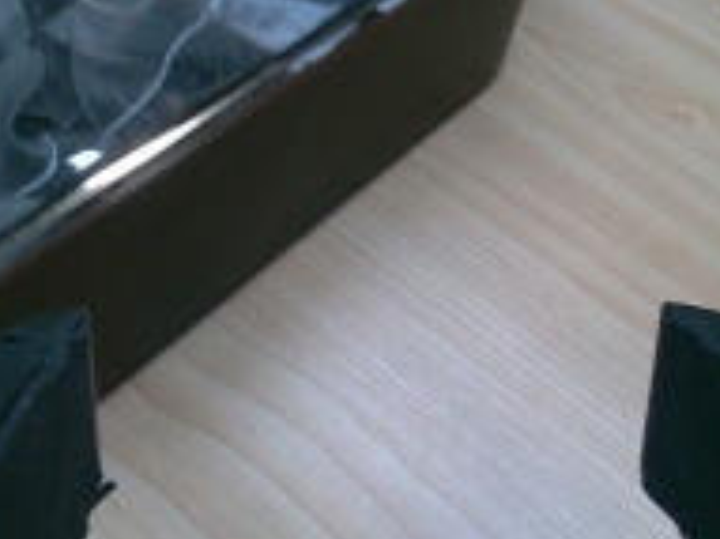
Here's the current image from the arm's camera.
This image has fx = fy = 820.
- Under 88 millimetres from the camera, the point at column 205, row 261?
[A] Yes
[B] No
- [B] No
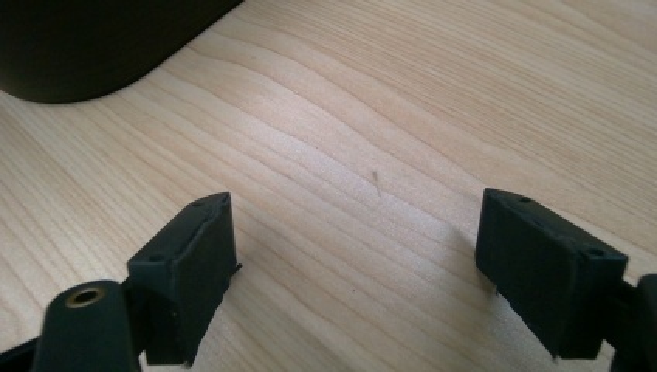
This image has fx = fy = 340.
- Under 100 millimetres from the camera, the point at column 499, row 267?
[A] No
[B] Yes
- [B] Yes
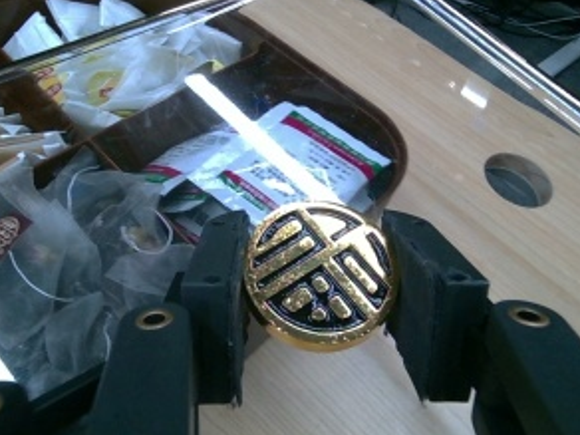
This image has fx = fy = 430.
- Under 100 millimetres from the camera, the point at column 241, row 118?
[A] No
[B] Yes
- [A] No
